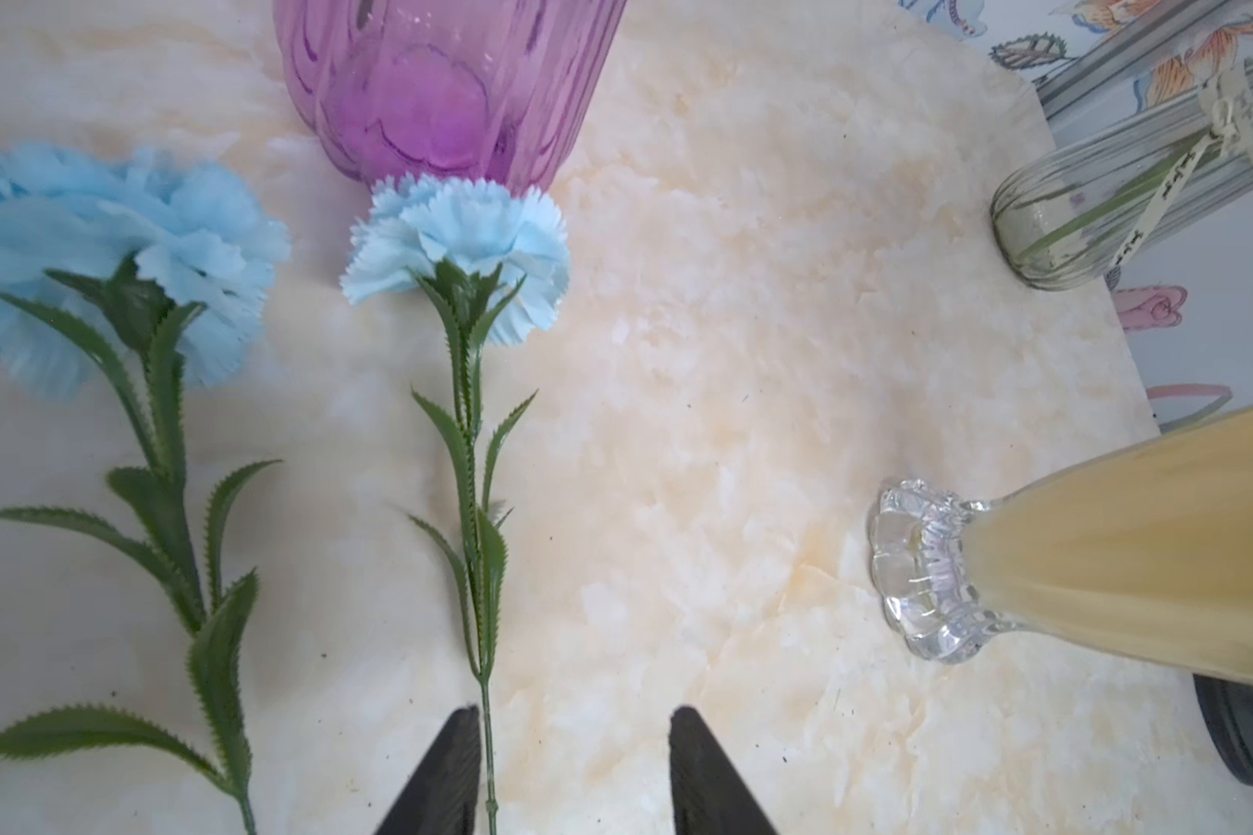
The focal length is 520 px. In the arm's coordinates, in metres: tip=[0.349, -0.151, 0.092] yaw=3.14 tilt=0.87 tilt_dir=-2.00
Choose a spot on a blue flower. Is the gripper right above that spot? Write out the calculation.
Blue flower: pixel (79, 255)
Going straight down, the gripper lands at: (462, 687)
Gap right in the image ≈ -0.101 m
Gap up in the image ≈ 0.091 m
Image right, in the arm's axes = (cos(yaw), sin(yaw)) = (cos(3.14), sin(3.14)) = (-1.000, 0.002)
Image up, in the arm's axes = (-sin(yaw), cos(yaw)) = (-0.002, -1.000)
Move = gap right · image right + gap up · image up = -0.101 · (-1.000, 0.002) + 0.091 · (-0.002, -1.000) = (0.101, -0.091) m
Goal = tip + move = (0.349, -0.151) + (0.101, -0.091) = (0.450, -0.242) m
Distance to move = √(0.101² + (-0.091)²) = 0.136 m
Lined up (within 0.02 m)? 0.136 ≥ 0.02, so no
